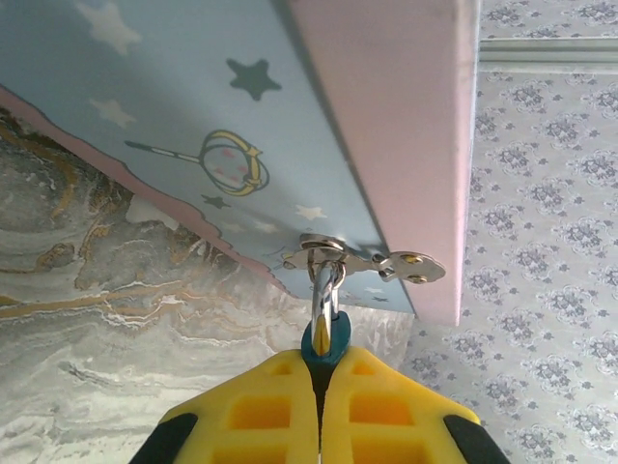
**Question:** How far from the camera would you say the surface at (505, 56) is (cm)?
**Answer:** 64.2 centimetres

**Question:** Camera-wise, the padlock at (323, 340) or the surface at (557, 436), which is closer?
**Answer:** the padlock at (323, 340)

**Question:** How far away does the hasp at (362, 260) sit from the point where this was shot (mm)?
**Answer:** 112 millimetres

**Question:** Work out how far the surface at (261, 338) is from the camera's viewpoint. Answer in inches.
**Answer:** 8.2 inches

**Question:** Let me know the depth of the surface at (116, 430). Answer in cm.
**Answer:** 13.0 centimetres

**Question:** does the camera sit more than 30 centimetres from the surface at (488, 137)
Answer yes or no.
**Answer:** yes

